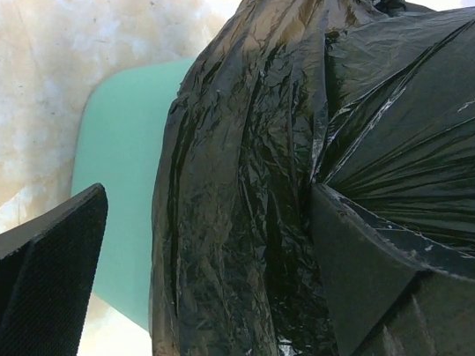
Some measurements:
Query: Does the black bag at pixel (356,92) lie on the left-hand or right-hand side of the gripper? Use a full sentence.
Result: From the hand's current position, the black bag at pixel (356,92) is to the right.
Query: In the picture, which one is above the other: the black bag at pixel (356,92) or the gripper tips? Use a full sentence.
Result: In the picture, the black bag at pixel (356,92) is above the gripper tips.
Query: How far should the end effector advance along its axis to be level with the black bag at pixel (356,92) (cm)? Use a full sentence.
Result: Projected onto the approach axis, the distance from the fingertips to the black bag at pixel (356,92) comes to 2 cm.
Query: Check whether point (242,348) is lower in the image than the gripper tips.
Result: Yes.
